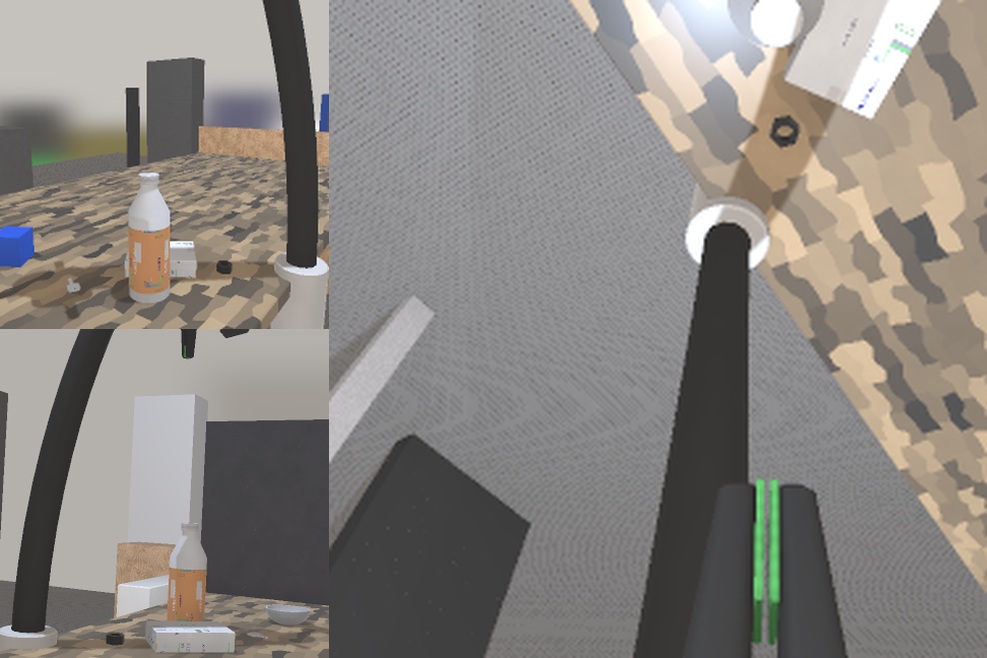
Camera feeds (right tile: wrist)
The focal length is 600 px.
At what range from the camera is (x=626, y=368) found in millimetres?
1788

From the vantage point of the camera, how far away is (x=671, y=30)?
1.652 ft

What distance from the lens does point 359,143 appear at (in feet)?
4.636

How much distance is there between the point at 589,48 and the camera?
3.843ft

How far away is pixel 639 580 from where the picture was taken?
257.8 centimetres

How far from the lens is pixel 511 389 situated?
1.914 meters

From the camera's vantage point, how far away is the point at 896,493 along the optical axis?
6.624 ft

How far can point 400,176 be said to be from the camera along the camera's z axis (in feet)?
4.785
